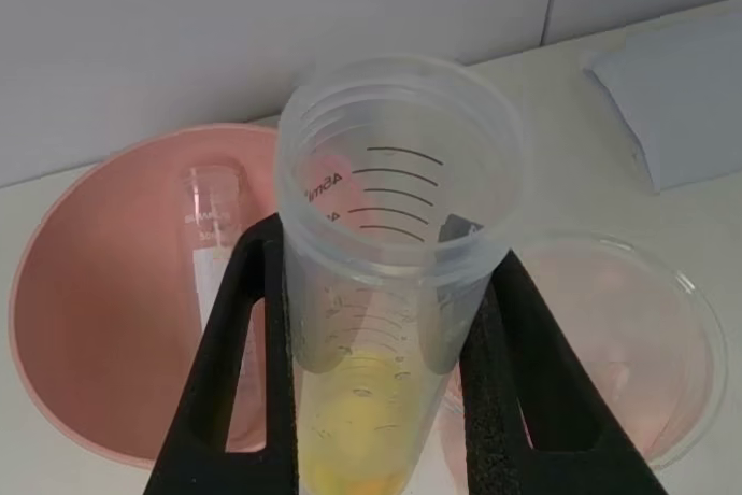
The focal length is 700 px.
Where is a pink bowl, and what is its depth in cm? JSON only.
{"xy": [103, 297], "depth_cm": 31.7}
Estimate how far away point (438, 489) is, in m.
0.293
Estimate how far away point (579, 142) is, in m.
0.368
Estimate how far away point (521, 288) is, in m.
0.105
